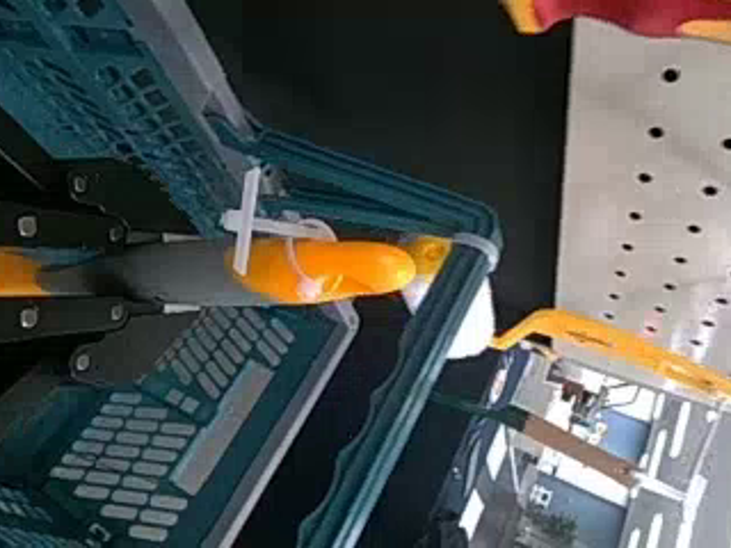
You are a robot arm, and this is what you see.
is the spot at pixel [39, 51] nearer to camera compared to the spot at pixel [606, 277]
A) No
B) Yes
B)

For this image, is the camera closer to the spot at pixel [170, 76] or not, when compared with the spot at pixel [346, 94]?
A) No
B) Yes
B)

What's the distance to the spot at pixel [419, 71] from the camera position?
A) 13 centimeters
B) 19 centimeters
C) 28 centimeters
C)

